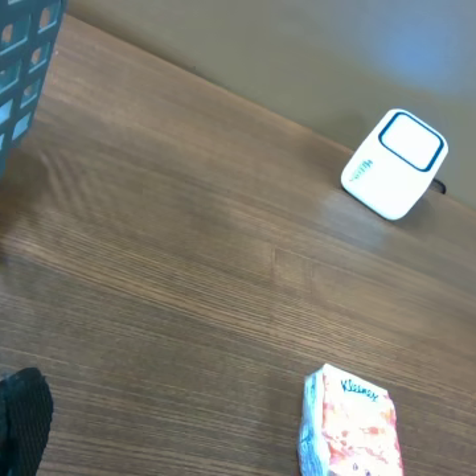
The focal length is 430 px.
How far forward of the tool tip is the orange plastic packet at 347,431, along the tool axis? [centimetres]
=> 9.6 cm
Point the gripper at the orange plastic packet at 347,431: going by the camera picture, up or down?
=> down
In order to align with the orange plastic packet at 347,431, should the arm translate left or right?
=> right
